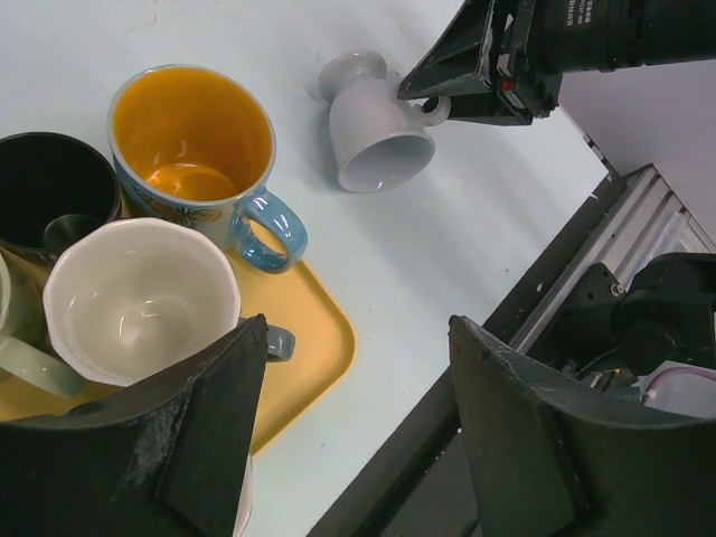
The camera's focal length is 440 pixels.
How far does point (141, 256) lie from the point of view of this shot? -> 23 cm
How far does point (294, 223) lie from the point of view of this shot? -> 26 cm
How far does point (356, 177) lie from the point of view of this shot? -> 39 cm
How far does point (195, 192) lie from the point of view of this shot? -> 33 cm
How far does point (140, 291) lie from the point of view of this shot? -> 28 cm
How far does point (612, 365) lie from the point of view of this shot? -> 40 cm
